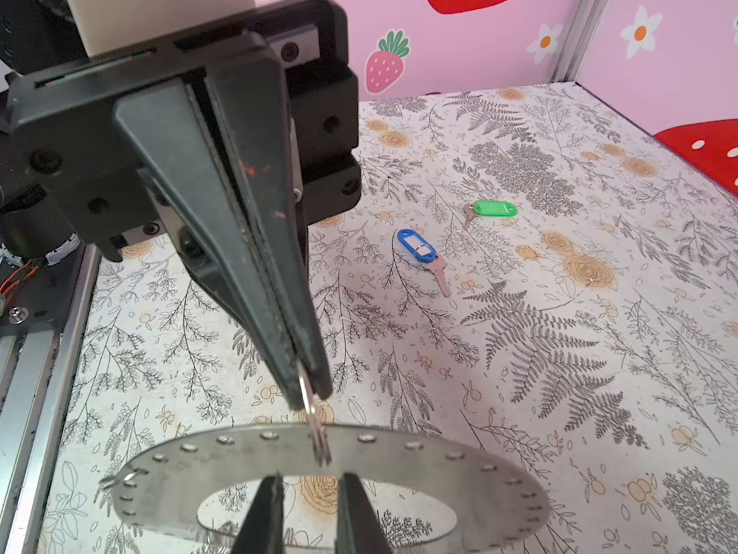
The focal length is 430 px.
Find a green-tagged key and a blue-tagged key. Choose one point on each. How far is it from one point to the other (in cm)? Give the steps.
Green-tagged key: pixel (487, 207), depth ≈ 47.5 cm
Blue-tagged key: pixel (415, 243), depth ≈ 43.4 cm
Difference in the image plane ≈ 9.9 cm
Depth difference = 47.5 − 43.4 = 4.1 cm
Distance = √(difference in the image plane² + depth difference²) = √(9.9² + 4.1²) = 10.7 cm
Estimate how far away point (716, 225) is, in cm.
45.7
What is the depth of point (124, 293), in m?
0.39
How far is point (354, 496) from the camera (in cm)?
8.4
